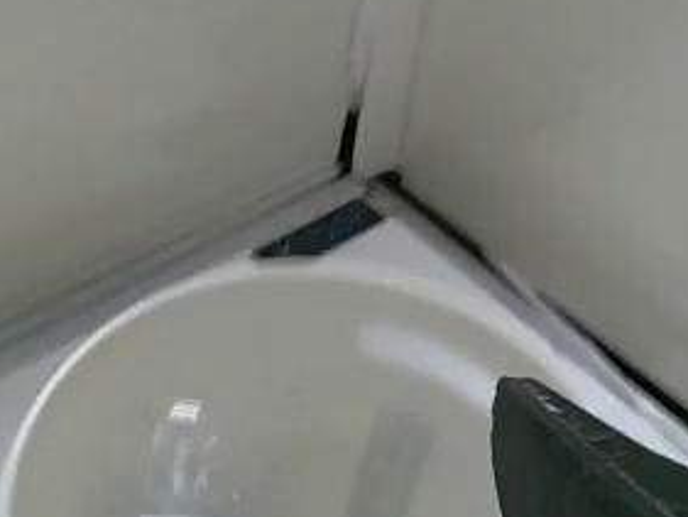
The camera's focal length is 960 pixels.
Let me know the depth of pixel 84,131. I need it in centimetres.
58.3
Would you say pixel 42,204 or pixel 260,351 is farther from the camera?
pixel 42,204
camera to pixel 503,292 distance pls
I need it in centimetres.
71.0
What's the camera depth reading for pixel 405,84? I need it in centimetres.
76.8
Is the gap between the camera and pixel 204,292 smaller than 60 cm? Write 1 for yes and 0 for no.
1
